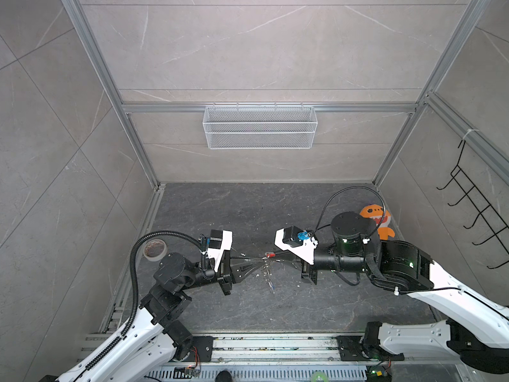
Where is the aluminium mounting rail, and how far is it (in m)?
(270, 357), 0.739 m
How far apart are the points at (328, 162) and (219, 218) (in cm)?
60.7
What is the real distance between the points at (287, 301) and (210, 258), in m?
0.466
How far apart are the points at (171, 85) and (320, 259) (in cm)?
82.6
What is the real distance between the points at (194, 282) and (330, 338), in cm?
54.3
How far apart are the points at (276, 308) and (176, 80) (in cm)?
91.0
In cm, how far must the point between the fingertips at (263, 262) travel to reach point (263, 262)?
0.4
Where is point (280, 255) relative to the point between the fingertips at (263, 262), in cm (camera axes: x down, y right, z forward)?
-2.5, 3.5, -4.0
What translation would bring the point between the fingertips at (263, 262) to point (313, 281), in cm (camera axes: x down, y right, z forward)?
2.2, 10.1, -6.8
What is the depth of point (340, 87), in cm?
88.6
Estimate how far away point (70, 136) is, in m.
0.699
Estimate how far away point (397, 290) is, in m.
0.386
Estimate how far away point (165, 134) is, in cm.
103.4
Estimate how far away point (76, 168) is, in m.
0.723
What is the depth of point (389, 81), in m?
0.881
